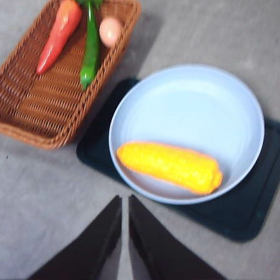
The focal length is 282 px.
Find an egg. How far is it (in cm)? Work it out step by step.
Position in the image: (110, 31)
Edge pixels: (103, 43), (116, 17)
Apparent span = sqrt((116 - 103)^2 + (43 - 17)^2) = 29 px
Actual span: about 5.2 cm
Depth = focal length * actual span / apparent span = 282 * 5.2 / 29 = 50.6 cm
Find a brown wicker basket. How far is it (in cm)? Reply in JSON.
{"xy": [36, 104], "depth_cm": 48.8}
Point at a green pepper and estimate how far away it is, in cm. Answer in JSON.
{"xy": [90, 49], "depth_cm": 47.2}
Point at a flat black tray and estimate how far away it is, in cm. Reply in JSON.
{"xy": [259, 199], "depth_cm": 33.1}
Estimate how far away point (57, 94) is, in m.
0.486
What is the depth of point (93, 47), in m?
0.474
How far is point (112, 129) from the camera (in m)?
0.400
